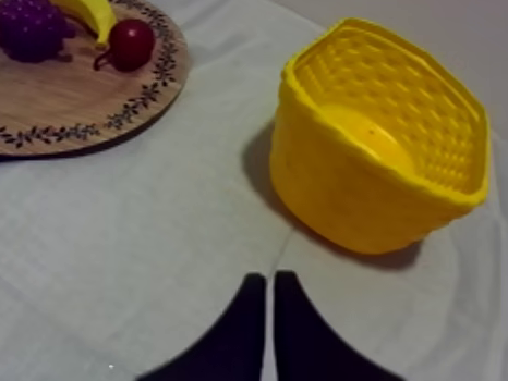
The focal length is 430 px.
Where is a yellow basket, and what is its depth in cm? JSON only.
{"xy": [377, 200], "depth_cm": 28.2}
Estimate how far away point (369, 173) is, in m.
0.268
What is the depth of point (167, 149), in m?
0.344
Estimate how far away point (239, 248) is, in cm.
30.7
